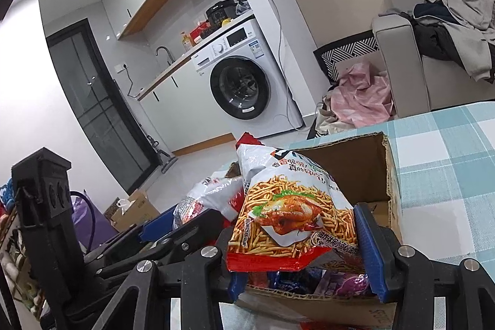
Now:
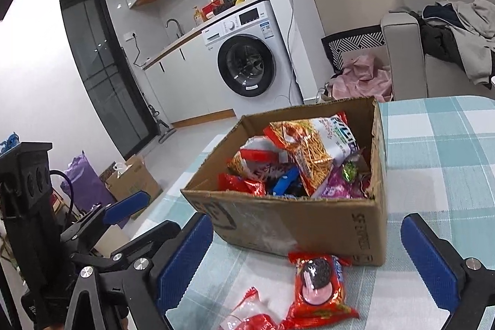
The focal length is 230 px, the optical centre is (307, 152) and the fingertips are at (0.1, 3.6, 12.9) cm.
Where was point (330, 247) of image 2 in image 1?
[347, 322]
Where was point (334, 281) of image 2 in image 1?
out of view
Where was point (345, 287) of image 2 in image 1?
out of view
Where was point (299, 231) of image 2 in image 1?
[310, 313]
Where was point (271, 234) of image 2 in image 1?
[280, 311]
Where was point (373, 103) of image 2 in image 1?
[383, 143]
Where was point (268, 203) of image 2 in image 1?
[272, 296]
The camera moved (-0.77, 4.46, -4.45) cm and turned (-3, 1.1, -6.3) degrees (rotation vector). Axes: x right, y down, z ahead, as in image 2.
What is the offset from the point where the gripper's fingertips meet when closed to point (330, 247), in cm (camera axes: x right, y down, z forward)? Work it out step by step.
In image 1: (347, 322)
Lens distortion: too large to triangulate
Depth ≈ 19.6 cm
Right of the camera ≈ 2.2 cm
Down from the camera ≈ 8.7 cm
From the fingertips = (right, down, depth) − fingertips = (2.2, 8.7, 19.6) − (0.1, 3.6, 12.9) = (2.1, 5.1, 6.7) cm
Would the fingertips close on that exact spot? no
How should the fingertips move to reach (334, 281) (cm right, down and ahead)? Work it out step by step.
In image 1: out of view, so can't triangulate
Depth ≈ 18.1 cm
Right of the camera ≈ 2.4 cm
Down from the camera ≈ 11.6 cm
From the fingertips = (right, down, depth) − fingertips = (2.4, 11.6, 18.1) − (0.1, 3.6, 12.9) = (2.3, 8.0, 5.2) cm
Would the fingertips close on that exact spot? no
